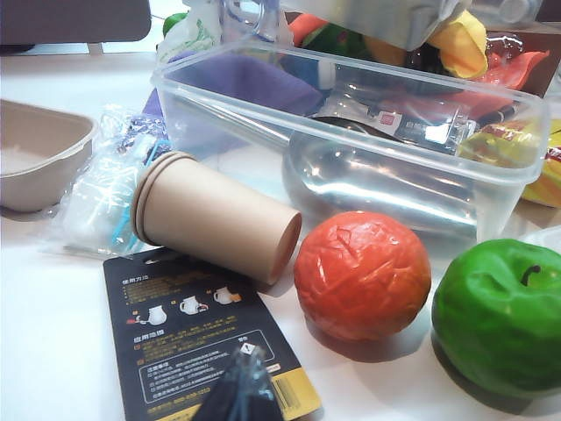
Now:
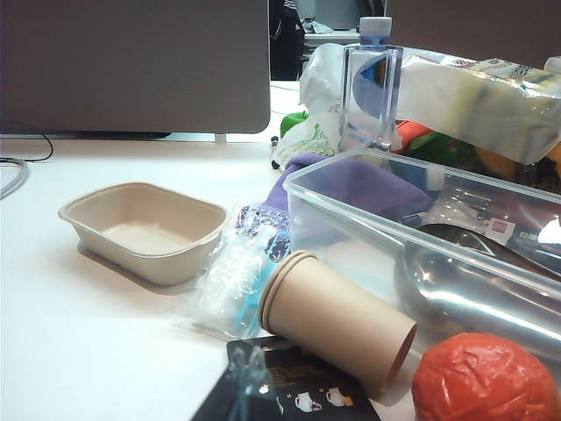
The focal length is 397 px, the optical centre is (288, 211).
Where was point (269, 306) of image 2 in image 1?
[142, 213]
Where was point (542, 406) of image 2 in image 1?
[409, 268]
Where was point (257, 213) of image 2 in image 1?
[132, 122]
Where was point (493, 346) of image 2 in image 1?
[367, 220]
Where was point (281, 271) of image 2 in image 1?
[151, 174]
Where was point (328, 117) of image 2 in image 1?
[208, 9]
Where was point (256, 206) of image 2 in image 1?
[130, 114]
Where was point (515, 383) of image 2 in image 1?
[385, 251]
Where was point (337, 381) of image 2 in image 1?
[226, 282]
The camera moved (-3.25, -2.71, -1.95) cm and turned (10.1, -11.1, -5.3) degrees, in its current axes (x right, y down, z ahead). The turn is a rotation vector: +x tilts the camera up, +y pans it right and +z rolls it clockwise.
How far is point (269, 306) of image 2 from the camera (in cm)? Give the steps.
Match in image 1: (142, 213)
Lens distortion: small
Corrected for the turn = (142, 213) rotated by (-10.1, 11.1, 5.3) degrees = (220, 272)
Disparity in x = 220 - 269 = -49 px
Pixels from centre = 220 - 288 = -68 px
Depth = (focal length × move right - pixels from centre × move ahead) / disparity = (397 × (-3.25) - (-68) × (-1.95)) / (-49) = (-1290.25 - 132.6) / (-49) = -1422.85 / (-49) = 29.0 cm
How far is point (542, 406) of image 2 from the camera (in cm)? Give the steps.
Match in image 1: (409, 268)
Lens distortion: small
Corrected for the turn = (409, 268) rotated by (-10.1, 11.1, 5.3) degrees = (498, 367)
Disparity in x = 498 - 542 = -44 px
Pixels from centre = 498 - 288 = 210 px
Depth = (focal length × move right - pixels from centre × move ahead) / disparity = (397 × (-3.25) - 210 × (-1.95)) / (-44) = (-1290.25 - (-409.5)) / (-44) = -880.75 / (-44) = 20.0 cm
